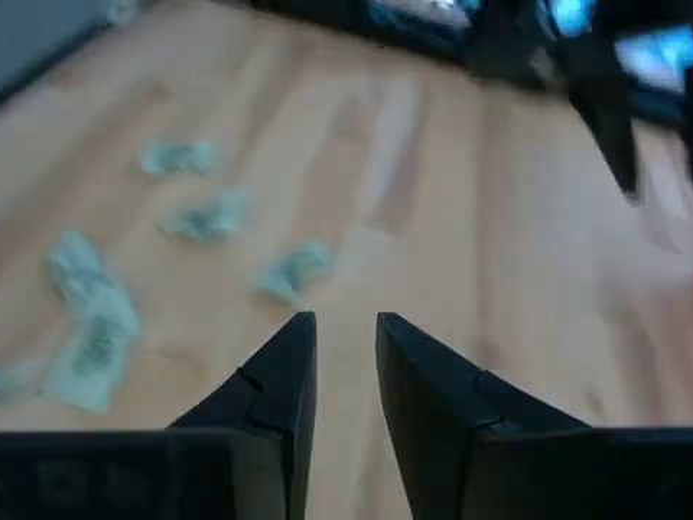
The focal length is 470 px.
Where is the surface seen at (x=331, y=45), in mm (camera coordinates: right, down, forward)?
(-17, -233, 509)

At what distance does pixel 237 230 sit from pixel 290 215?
0.040m

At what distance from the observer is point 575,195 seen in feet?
1.376

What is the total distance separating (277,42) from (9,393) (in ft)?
1.354

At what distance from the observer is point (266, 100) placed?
1.358ft

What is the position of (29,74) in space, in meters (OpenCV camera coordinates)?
(-0.263, -0.154, 0.369)

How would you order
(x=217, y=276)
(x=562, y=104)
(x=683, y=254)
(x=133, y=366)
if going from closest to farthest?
(x=133, y=366) → (x=217, y=276) → (x=683, y=254) → (x=562, y=104)

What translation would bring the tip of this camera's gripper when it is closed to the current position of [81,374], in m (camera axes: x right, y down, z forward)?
(-0.134, 0.039, 0.114)

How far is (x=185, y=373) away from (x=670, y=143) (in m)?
0.541

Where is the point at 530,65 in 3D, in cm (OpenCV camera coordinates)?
(9.1, -9.7, 23.9)

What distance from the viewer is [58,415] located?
0.695 ft

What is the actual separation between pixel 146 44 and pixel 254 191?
0.734ft

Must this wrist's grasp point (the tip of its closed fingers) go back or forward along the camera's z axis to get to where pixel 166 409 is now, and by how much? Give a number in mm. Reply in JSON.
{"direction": "forward", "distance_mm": 116}

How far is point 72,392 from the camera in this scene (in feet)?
0.718

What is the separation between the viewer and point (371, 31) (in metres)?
0.527

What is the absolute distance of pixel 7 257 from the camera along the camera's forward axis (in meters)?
0.257

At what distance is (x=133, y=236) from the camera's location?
0.941 ft

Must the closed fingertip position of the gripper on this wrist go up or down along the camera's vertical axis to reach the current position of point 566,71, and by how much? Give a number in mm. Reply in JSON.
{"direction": "up", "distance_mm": 112}

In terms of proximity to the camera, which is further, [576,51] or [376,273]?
[376,273]

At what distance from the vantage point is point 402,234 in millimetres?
342

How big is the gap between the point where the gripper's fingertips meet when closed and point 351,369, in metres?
0.160

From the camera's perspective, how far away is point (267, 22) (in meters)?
0.515

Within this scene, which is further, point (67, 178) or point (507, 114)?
point (507, 114)

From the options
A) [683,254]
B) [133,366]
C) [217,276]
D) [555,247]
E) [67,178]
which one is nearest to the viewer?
[133,366]

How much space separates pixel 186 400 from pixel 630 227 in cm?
37.4

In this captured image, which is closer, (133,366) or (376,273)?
(133,366)

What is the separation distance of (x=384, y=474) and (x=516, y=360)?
0.373 feet
